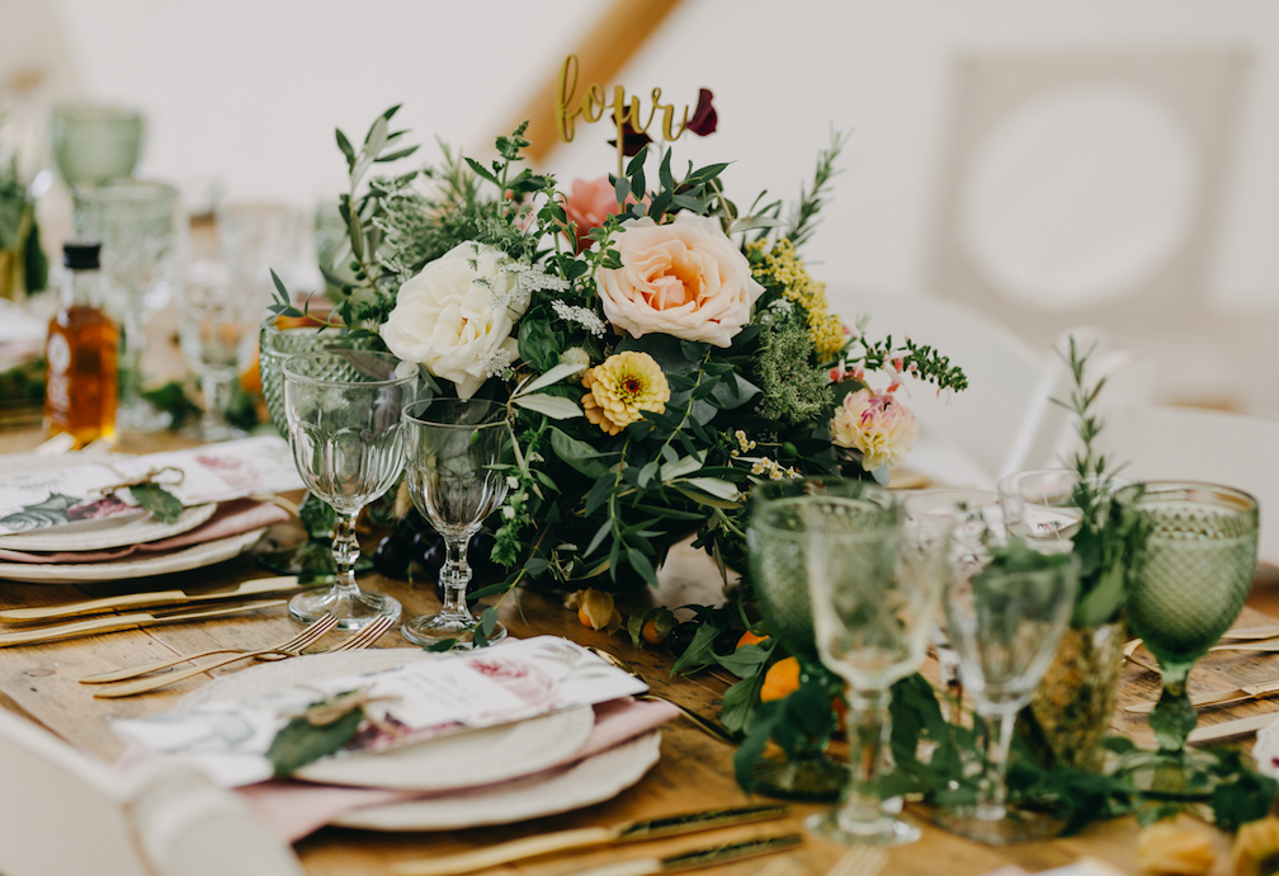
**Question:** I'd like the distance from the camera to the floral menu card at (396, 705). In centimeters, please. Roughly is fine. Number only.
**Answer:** 88

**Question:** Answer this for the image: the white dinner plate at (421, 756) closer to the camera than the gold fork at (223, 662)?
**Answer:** yes

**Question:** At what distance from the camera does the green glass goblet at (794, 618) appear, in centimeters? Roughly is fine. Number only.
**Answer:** 86

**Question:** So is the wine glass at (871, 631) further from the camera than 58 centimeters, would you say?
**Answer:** yes

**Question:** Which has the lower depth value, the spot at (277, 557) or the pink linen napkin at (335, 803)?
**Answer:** pink linen napkin at (335, 803)

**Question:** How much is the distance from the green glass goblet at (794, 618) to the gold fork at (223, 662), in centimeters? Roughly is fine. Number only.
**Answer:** 32

